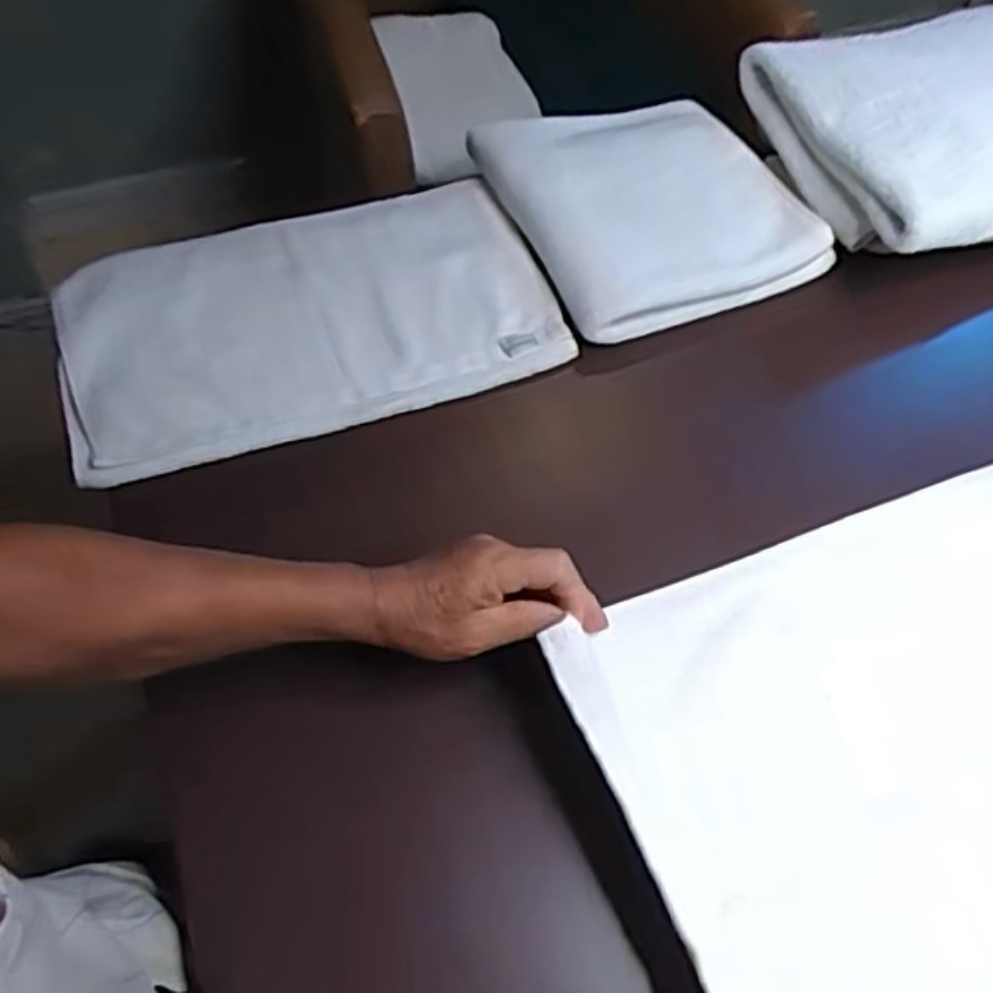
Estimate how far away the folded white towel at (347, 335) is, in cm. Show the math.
Endpoints: (61, 386), (538, 267)
Actual size ≈ 42.2 cm
Apparent size = √((538 − 61)² + (386 − 267)²) = 492 px
Focal length ≈ 920 px
Distance = focal length × actual size ÷ apparent size = 920 × 42.2 ÷ 492 = 78.9 cm
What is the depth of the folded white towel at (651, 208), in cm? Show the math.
Endpoints: (468, 137), (835, 261)
Actual size ≈ 36.2 cm
Apparent size = √((835 − 468)² + (261 − 137)²) = 387 px
Distance = focal length × actual size ÷ apparent size = 920 × 36.2 ÷ 387 = 86.1 cm
